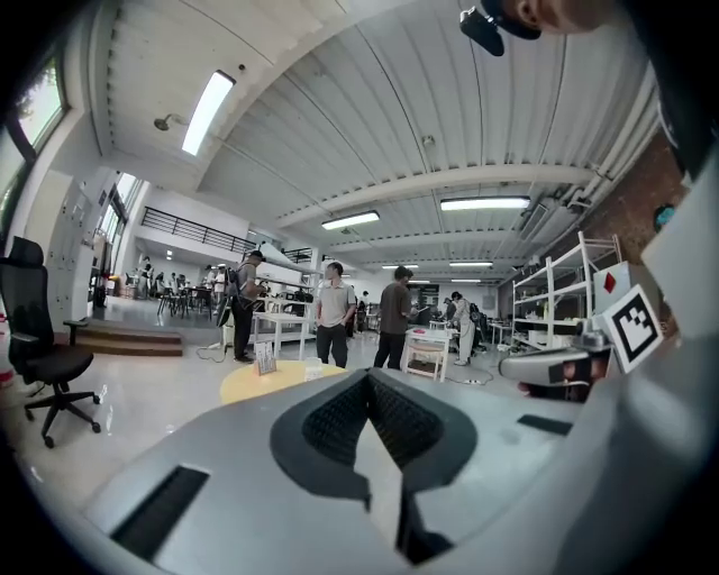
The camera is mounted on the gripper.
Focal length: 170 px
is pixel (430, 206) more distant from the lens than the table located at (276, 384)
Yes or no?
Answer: yes
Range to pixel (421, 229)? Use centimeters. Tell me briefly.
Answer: Pixel (421, 229) is at a depth of 360.3 cm.
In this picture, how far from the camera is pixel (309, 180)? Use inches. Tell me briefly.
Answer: The depth of pixel (309, 180) is 91.6 in.
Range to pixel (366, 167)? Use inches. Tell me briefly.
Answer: The camera sees pixel (366, 167) at a depth of 79.5 in.
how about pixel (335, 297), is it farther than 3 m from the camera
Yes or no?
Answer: no
